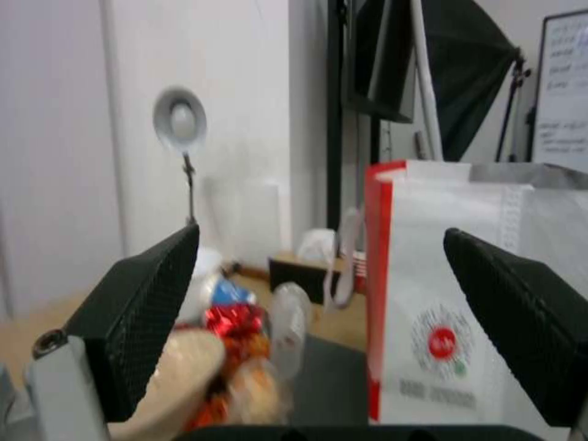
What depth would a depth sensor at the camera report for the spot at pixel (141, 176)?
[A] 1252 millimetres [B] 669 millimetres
A
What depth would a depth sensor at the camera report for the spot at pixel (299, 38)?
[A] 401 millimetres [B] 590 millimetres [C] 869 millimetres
C
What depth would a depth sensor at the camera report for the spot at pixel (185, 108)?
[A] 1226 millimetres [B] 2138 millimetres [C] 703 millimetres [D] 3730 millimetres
C
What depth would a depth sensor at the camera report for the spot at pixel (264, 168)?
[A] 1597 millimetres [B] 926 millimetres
B
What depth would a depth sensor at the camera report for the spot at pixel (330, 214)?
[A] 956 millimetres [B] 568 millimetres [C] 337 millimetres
A
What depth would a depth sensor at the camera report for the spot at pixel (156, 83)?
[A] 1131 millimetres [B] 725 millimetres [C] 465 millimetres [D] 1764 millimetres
A
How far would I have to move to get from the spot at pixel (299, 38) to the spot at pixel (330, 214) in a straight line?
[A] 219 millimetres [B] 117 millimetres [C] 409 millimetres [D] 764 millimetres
C
